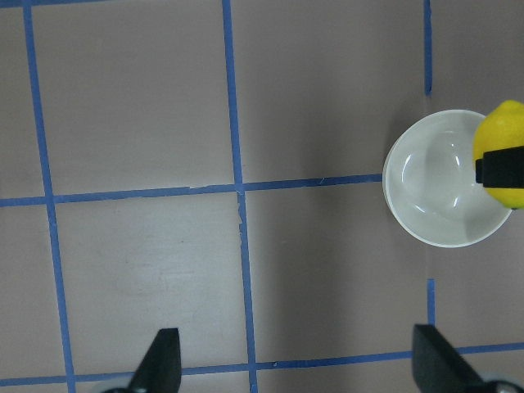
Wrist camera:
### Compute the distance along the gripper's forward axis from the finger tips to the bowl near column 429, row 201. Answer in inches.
~12.8 inches.

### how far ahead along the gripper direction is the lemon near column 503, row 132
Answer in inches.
~6.3 inches.

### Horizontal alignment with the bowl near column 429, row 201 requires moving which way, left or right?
Right.

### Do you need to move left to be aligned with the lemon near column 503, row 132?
Nope.

